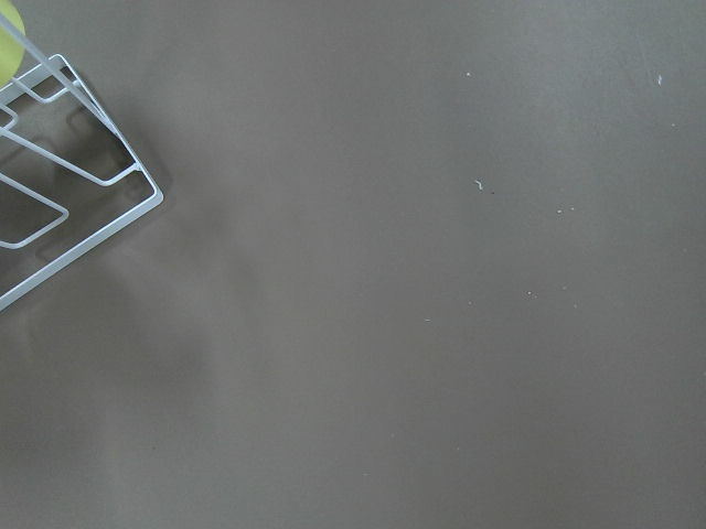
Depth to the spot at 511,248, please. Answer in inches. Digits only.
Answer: 14.5
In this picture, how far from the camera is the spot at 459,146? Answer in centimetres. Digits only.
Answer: 38.0
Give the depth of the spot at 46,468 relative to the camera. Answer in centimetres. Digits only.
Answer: 33.7
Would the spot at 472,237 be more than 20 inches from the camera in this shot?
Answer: no
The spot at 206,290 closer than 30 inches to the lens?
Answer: yes
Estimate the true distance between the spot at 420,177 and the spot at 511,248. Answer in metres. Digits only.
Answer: 0.083
